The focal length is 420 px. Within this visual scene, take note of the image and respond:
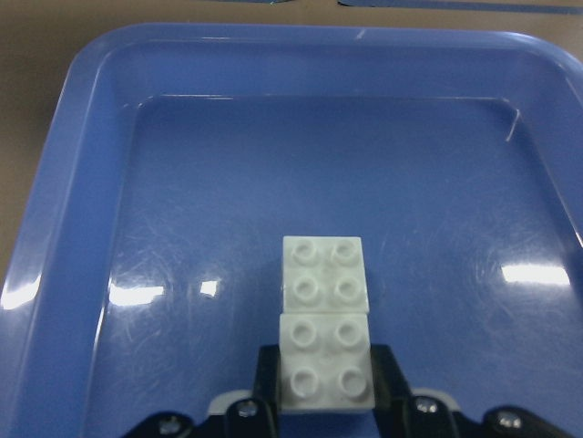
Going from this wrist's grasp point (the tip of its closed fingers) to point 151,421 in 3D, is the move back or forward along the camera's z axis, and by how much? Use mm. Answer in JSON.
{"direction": "back", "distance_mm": 56}

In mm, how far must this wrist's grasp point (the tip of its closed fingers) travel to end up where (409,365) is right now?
35

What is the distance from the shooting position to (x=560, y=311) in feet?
0.601

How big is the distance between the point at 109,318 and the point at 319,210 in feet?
0.335

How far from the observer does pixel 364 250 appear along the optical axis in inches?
7.58

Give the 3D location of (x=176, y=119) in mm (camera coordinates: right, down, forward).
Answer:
(-65, -52, 227)

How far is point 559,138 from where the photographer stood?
0.727ft

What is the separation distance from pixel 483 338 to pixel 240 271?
0.105 metres

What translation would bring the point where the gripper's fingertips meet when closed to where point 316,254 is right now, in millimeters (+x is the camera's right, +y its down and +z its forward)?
(-3, -45, 8)

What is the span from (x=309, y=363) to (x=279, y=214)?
3.03 inches

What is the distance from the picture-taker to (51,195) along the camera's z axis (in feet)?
0.536

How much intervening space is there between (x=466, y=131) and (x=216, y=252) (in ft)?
0.505

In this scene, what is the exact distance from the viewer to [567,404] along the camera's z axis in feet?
0.534

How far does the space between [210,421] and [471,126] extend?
0.205m

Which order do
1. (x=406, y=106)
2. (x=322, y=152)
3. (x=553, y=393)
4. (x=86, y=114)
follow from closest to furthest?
(x=553, y=393) → (x=86, y=114) → (x=322, y=152) → (x=406, y=106)

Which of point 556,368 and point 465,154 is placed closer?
point 556,368

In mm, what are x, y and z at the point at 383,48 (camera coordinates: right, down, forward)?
(46, -90, 227)

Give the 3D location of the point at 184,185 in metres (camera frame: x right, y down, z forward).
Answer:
(-0.055, -0.015, 0.205)

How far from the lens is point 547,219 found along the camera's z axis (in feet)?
0.683

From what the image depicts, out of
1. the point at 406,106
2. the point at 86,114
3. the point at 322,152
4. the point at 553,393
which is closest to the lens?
the point at 553,393

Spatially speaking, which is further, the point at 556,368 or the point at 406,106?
the point at 406,106

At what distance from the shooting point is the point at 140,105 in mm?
229

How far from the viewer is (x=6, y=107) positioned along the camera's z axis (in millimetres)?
225

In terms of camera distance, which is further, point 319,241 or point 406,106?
point 406,106

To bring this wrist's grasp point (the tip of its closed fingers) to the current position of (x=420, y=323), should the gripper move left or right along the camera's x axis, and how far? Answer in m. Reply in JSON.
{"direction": "right", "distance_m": 0.041}

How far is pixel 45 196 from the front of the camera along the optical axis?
16.3 cm

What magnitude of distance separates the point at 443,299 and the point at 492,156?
9.3cm
